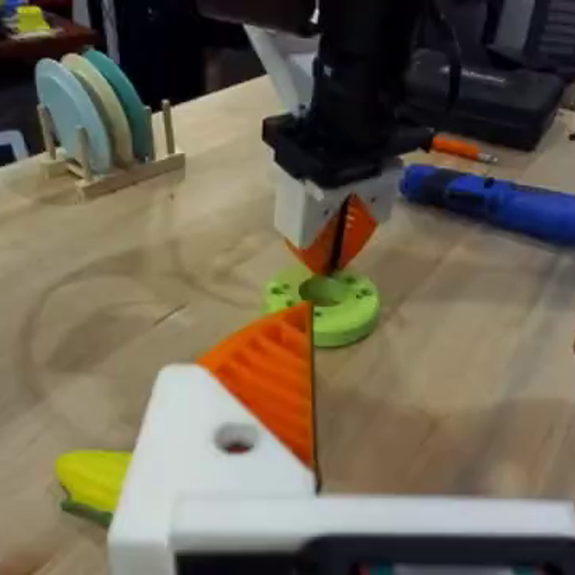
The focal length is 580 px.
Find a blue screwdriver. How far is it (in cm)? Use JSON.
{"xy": [539, 213], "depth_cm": 55.2}
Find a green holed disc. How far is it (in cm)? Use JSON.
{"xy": [341, 293], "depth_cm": 46.0}
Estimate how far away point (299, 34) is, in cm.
35.4
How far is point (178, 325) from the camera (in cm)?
43.8
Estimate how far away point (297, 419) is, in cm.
14.4
